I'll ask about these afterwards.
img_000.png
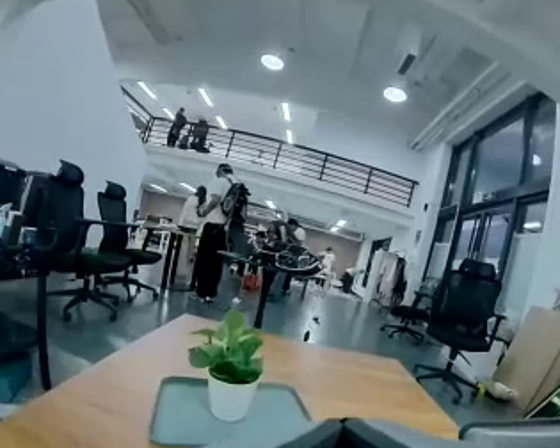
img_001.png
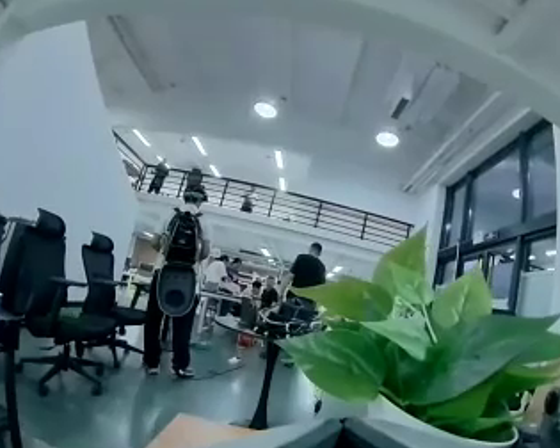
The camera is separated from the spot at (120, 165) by 4.24 meters.
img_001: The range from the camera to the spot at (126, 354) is 2.45 meters.
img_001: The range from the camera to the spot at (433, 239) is 5.57 meters.
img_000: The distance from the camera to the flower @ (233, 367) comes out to 0.49 meters.
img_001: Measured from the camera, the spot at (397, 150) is 6.31 meters away.
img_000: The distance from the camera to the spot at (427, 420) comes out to 0.54 meters.
